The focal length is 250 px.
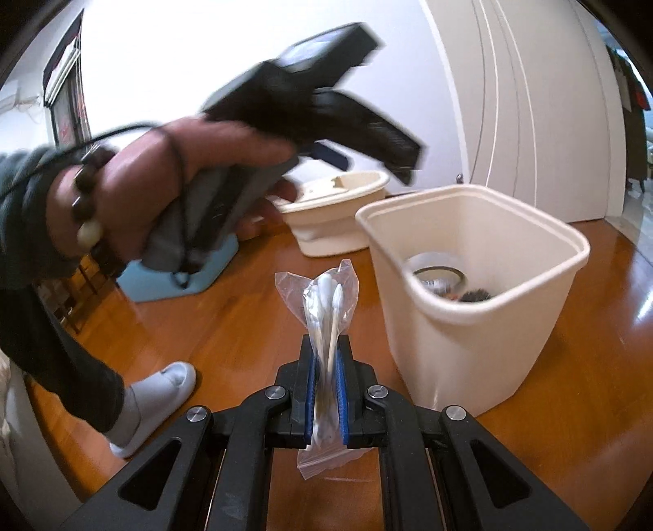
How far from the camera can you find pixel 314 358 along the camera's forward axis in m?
0.104

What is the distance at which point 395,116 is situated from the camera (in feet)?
2.418

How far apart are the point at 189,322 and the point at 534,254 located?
73.2cm

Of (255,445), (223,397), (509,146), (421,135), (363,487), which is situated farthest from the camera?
(421,135)

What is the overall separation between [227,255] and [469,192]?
0.794m

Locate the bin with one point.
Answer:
[481, 302]

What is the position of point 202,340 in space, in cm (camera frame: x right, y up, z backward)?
(-28.2, -14.6, -52.1)

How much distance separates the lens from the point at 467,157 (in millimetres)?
556

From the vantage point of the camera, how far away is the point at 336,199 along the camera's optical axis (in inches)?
25.59

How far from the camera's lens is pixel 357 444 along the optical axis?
0.063 m

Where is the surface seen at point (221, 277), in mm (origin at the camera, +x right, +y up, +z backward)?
(-334, 1, -770)

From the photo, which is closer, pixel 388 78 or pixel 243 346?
pixel 243 346

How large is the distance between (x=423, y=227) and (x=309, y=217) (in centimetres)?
40.4

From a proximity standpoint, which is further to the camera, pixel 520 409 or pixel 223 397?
pixel 223 397

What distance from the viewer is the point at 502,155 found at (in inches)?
20.79

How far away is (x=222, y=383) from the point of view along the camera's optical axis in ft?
1.321

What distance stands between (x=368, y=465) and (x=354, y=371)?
249 millimetres

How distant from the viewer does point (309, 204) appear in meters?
0.659
